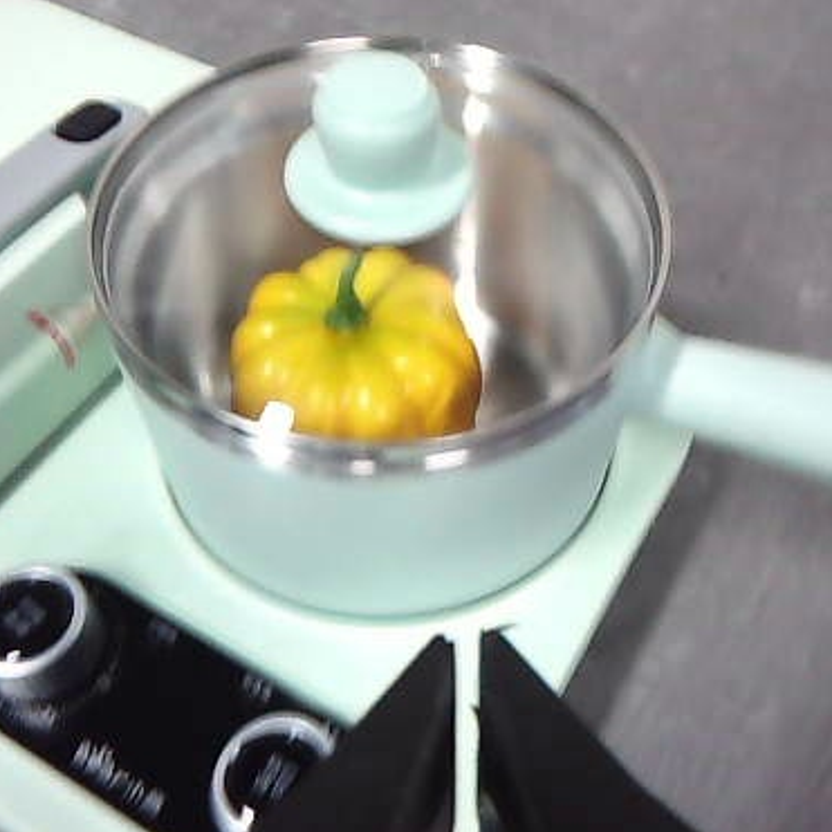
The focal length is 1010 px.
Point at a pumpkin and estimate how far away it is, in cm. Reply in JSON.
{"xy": [357, 350], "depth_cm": 30.3}
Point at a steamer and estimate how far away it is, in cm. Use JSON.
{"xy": [380, 498], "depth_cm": 25.1}
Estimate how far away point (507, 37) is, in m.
0.585
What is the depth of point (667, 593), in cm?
37.8
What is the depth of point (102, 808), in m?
0.272
